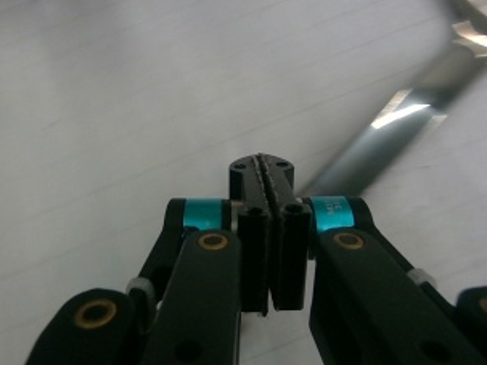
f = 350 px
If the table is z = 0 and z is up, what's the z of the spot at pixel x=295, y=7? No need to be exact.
Approximately 0 cm.
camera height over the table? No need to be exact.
Approximately 13 cm.
